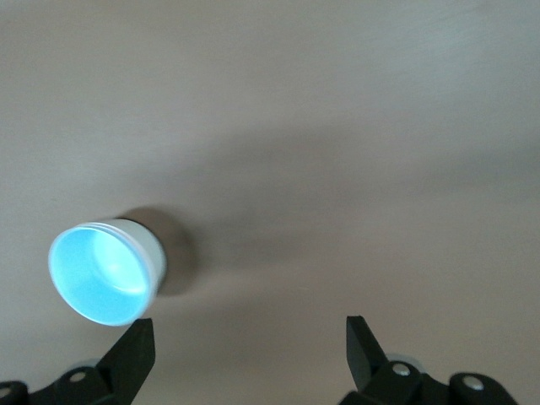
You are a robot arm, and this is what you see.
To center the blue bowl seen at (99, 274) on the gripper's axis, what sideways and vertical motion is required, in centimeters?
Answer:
19.5 centimeters to the left and 5.1 centimeters down
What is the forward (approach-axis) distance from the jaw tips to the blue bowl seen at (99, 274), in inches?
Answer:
8.8 inches
